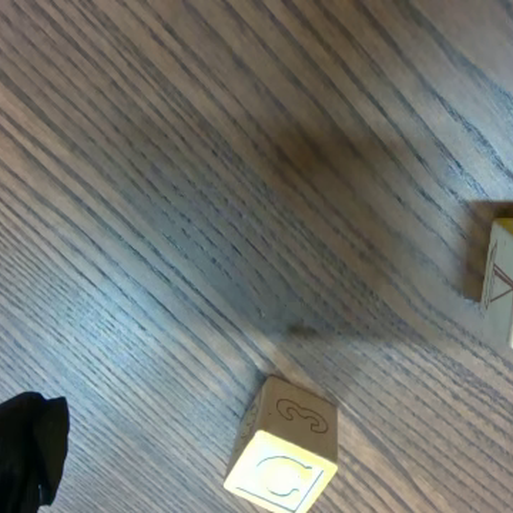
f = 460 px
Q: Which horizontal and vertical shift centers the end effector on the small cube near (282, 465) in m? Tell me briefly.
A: I'd say 0.002 m to the right and 0.056 m down.
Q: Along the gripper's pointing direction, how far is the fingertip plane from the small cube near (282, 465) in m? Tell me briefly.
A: Approx. 0.035 m.
